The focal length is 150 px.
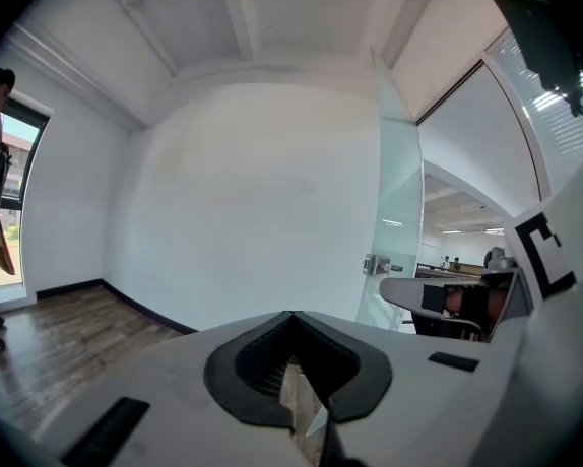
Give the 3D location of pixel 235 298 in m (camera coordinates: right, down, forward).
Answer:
(-0.445, 0.519, 1.114)

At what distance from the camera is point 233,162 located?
1131 millimetres

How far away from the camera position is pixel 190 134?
114.3 cm

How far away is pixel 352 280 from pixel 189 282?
1.337 metres

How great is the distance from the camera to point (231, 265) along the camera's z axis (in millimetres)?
1118

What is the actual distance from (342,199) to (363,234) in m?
0.305

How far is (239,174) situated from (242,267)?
0.729 metres

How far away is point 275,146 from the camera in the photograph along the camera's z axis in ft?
3.699

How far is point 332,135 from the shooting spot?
112.3 centimetres

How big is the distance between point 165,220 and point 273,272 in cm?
107.3

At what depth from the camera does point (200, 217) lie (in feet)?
3.700

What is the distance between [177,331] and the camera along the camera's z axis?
43.63 inches

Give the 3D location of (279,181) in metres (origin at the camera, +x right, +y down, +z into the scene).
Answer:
(-0.087, -0.396, 1.123)

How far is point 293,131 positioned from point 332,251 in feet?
3.324

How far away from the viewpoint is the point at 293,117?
1130 mm

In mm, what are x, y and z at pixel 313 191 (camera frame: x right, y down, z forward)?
(163, -316, 1118)

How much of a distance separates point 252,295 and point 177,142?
5.173 ft

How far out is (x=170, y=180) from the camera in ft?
3.735
